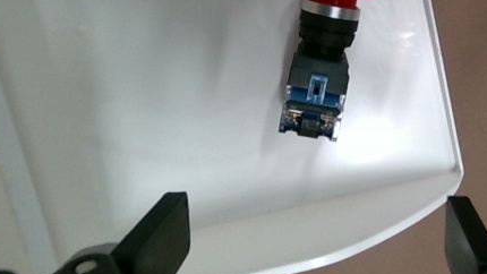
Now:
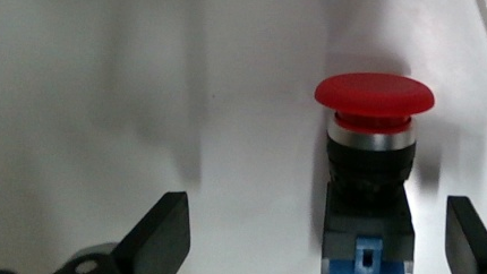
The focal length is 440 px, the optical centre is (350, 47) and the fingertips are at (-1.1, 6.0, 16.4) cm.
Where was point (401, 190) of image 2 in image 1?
[344, 54]
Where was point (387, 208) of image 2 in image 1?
[334, 60]
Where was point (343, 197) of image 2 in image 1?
[306, 50]
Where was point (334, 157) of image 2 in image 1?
[304, 22]
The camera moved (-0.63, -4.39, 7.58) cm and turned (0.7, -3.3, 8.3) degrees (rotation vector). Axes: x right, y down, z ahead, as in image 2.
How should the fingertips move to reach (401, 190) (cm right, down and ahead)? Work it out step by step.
In image 1: (344, 54)
Lens distortion: small
Corrected for the turn = (344, 54) rotated by (-0.7, 3.3, -8.3) degrees = (371, 58)
Parallax in y = 58 - 190 = -132 px
Pixels from centre = 58 - 47 = 11 px
Depth = (focal length * move down - pixels from centre * move ahead) / parallax = (440 * (-4.39) - 11 * 7.58) / (-132) = (-1931.6 - 83.38) / (-132) = -2014.98 / (-132) = 15.3 cm
Right of the camera = (x - centre x) * depth / focal length = (401 - 350) * 15.3 / 440 = 1.8 cm
Down from the camera = (y - centre y) * depth / focal length = (190 - 47) * 15.3 / 440 = 5.0 cm
From the fingertips = (right, down, depth) - fingertips = (1.8, 5.0, 15.3) - (-1.1, 6.0, 16.4) = (2.9, -1.0, -1.1) cm
Between the fingers? maybe
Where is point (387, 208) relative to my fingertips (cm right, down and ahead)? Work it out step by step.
In image 1: (334, 60)
Lens distortion: small
Corrected for the turn = (334, 60) rotated by (-0.7, 3.3, -8.3) degrees = (362, 66)
Parallax in y = 66 - 208 = -142 px
Pixels from centre = 66 - 47 = 19 px
Depth = (focal length * move down - pixels from centre * move ahead) / parallax = (440 * (-4.39) - 19 * 7.58) / (-142) = (-1931.6 - 144.02) / (-142) = -2075.62 / (-142) = 14.6 cm
Right of the camera = (x - centre x) * depth / focal length = (387 - 350) * 14.6 / 440 = 1.2 cm
Down from the camera = (y - centre y) * depth / focal length = (208 - 47) * 14.6 / 440 = 5.3 cm
From the fingertips = (right, down, depth) - fingertips = (1.2, 5.3, 14.6) - (-1.1, 6.0, 16.4) = (2.3, -0.7, -1.8) cm
Between the fingers? maybe
